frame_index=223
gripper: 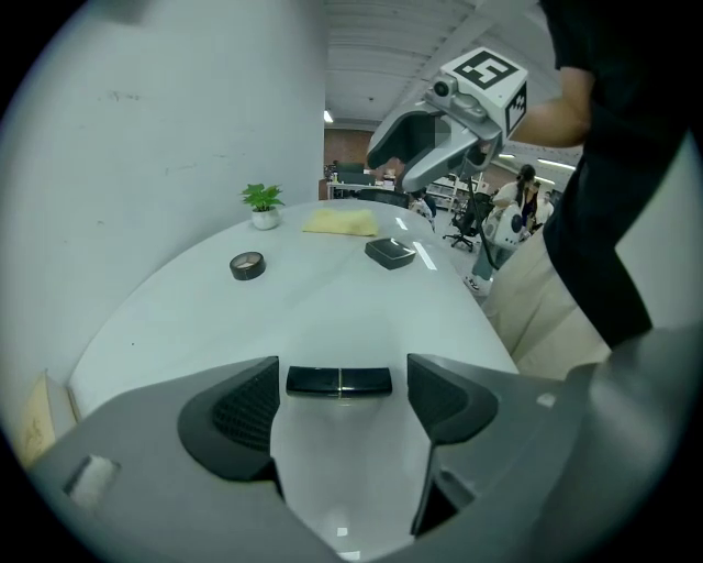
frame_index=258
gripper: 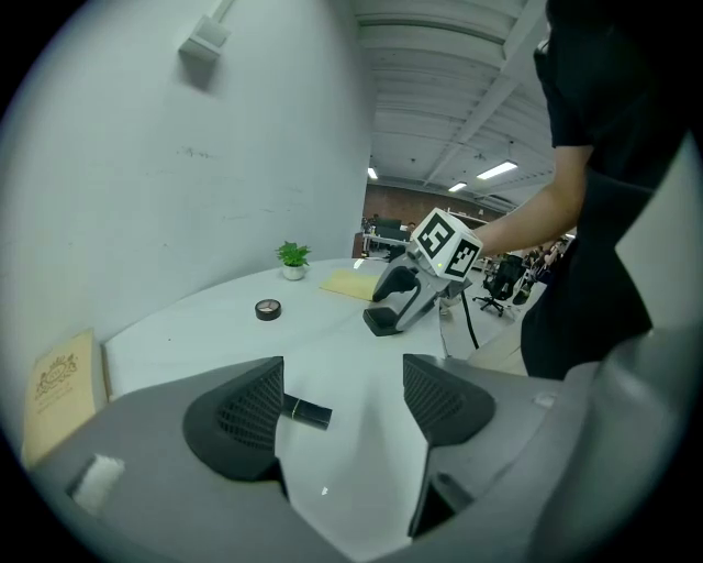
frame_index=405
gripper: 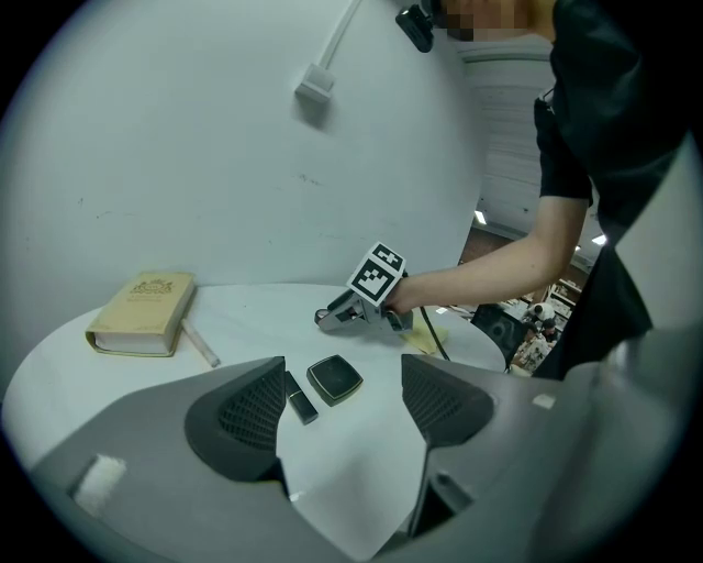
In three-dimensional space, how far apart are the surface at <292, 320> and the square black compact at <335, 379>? 176 mm
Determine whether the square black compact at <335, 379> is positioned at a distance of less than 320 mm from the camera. Yes
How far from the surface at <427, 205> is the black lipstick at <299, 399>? 1043 mm
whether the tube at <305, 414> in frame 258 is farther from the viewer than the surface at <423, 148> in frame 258 No
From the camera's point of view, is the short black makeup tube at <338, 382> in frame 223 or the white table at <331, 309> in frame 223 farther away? The white table
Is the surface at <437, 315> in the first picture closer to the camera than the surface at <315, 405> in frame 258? No
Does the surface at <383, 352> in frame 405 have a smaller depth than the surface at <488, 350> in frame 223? No
